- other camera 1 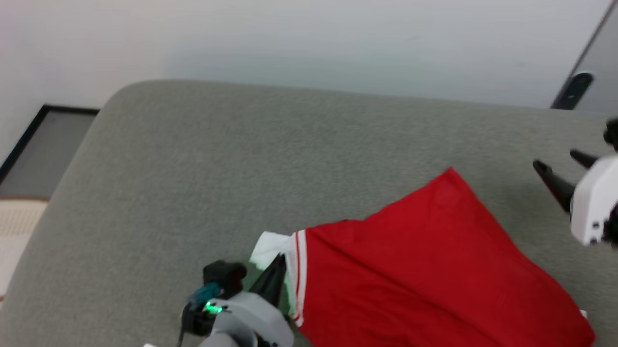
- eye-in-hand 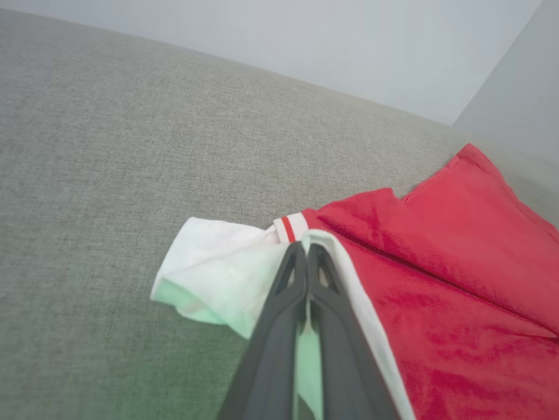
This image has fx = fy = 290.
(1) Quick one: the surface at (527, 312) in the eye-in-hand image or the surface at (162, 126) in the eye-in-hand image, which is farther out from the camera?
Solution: The surface at (162, 126) in the eye-in-hand image.
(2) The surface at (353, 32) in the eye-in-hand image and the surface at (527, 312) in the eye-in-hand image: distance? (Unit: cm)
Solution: Approximately 53.3cm.
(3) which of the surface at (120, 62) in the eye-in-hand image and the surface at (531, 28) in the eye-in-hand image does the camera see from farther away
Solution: The surface at (531, 28) in the eye-in-hand image.
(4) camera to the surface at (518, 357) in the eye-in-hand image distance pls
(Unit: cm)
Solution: Approximately 15.1cm.
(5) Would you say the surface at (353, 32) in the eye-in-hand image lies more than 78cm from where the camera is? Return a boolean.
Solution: False
